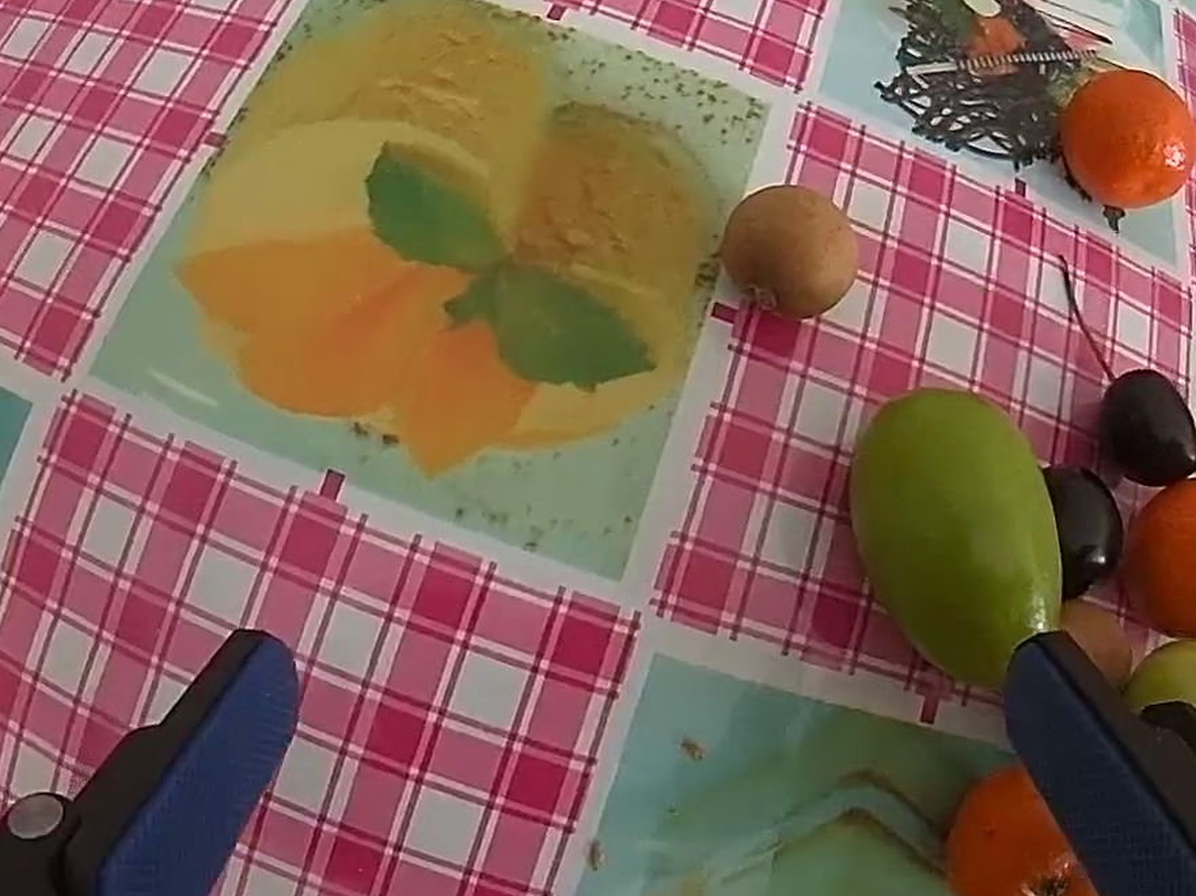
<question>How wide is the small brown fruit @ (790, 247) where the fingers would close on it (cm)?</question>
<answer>2.6 centimeters</answer>
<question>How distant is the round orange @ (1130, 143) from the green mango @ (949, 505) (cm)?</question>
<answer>11.3 centimeters</answer>
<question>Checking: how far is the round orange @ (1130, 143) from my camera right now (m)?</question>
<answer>0.174 meters</answer>
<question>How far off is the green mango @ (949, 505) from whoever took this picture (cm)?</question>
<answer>13.3 centimeters</answer>
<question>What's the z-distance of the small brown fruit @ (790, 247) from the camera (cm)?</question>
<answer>15.2 centimeters</answer>
